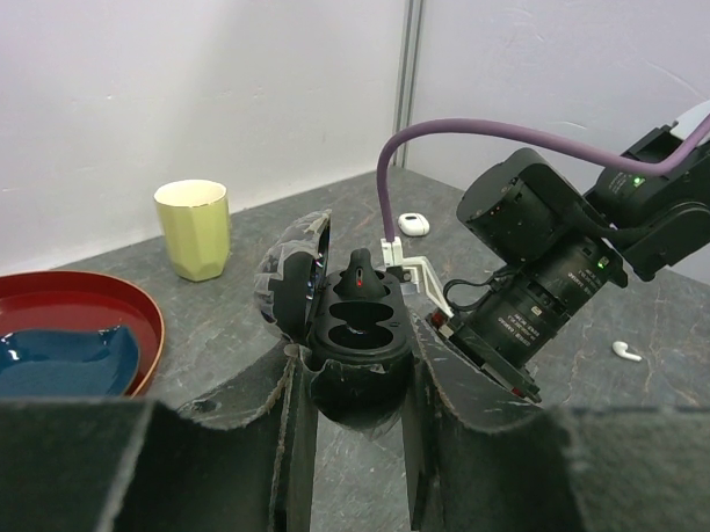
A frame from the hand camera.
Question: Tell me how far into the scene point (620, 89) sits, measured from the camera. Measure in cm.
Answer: 68.8

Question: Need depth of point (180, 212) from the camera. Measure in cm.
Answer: 52.0

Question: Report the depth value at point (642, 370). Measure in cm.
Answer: 49.3

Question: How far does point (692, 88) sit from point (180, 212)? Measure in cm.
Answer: 71.1

